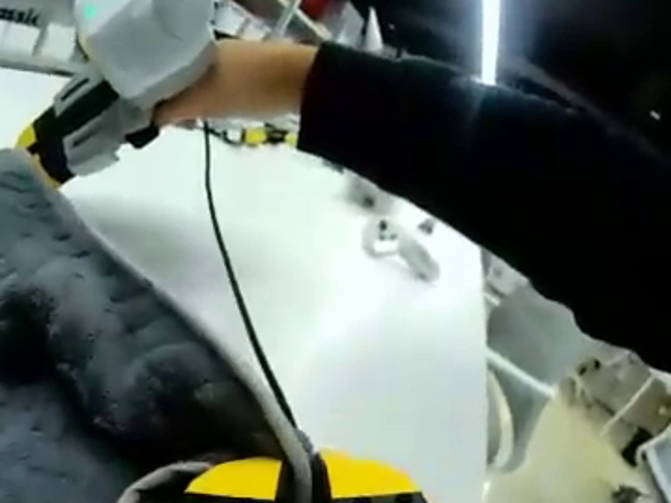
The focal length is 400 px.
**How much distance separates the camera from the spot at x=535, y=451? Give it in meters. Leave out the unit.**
2.138

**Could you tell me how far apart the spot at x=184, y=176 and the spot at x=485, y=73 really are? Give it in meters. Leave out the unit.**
5.308

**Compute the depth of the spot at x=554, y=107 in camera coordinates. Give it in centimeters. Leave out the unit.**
21.8

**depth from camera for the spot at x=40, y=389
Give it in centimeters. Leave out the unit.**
11.0

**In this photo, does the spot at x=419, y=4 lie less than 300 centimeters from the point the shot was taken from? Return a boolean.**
False

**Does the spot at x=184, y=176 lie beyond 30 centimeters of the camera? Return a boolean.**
True

